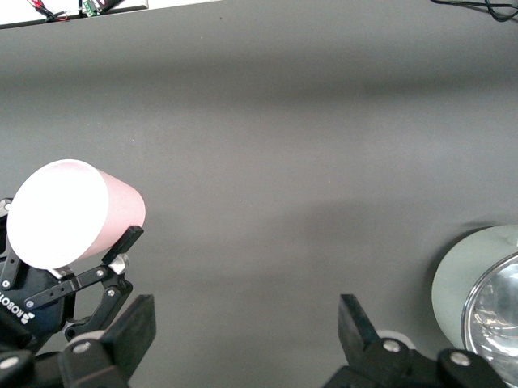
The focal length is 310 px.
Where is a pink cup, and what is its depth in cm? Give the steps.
Location: (70, 210)
Edges: (53, 162), (90, 255)
Apparent size = sqrt((90 - 53)**2 + (255 - 162)**2) = 100 px
Actual size ~ 8.3 cm
Depth = focal length * actual size / apparent size = 310 * 8.3 / 100 = 25.7 cm
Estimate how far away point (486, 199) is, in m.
0.537
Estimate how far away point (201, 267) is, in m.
0.630
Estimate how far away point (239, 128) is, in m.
0.588
